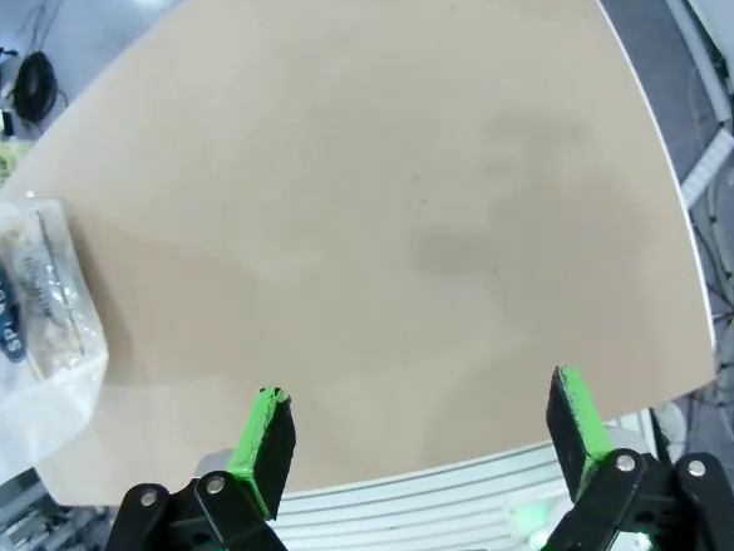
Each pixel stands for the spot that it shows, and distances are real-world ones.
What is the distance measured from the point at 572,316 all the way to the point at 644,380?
0.108 meters

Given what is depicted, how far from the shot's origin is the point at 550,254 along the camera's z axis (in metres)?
0.401

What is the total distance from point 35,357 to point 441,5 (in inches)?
23.55

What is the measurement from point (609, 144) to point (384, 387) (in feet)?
1.078

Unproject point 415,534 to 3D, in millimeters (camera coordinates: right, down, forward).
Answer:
(73, 398, 615)

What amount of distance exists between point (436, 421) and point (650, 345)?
234 mm

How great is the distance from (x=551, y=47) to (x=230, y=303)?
428mm

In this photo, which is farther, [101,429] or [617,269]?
[101,429]

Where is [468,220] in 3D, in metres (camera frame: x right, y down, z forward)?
(0.095, -0.052, 0.415)

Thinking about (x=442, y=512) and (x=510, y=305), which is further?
(x=442, y=512)

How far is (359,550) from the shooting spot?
0.647m

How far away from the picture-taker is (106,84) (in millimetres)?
493

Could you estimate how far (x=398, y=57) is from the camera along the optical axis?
0.413 m

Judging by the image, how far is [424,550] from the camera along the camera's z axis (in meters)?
0.618

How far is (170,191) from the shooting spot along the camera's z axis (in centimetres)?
48.4

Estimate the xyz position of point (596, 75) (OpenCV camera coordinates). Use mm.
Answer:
(221, -196, 370)

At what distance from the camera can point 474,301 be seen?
42.1cm

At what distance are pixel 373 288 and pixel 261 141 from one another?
0.194m

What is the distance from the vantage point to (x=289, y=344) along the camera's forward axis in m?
0.469

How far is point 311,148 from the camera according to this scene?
44.2 cm
